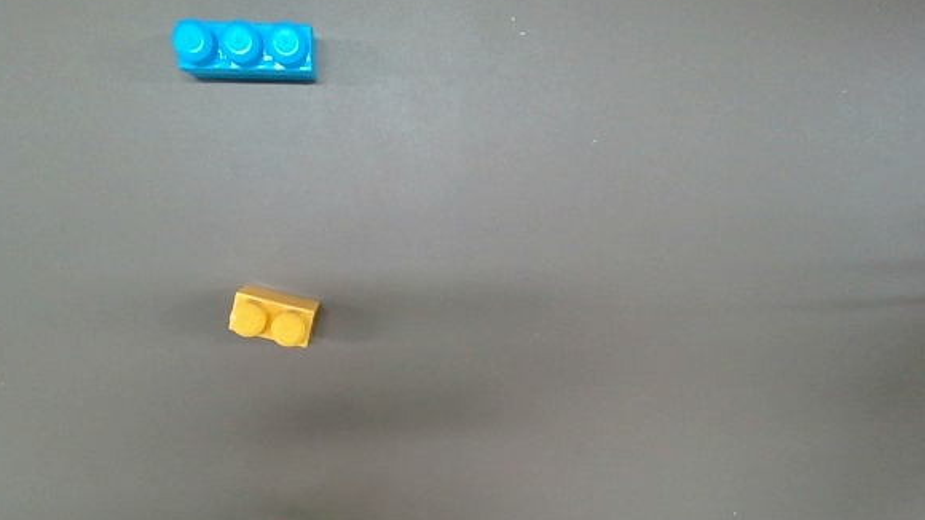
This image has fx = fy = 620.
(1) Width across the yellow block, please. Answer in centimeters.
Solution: 4.0 centimetres
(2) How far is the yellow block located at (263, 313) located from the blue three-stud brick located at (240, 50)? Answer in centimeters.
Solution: 18.7 centimetres
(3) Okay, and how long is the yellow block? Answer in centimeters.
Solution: 6.0 centimetres
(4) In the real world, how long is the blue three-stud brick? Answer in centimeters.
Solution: 9.6 centimetres
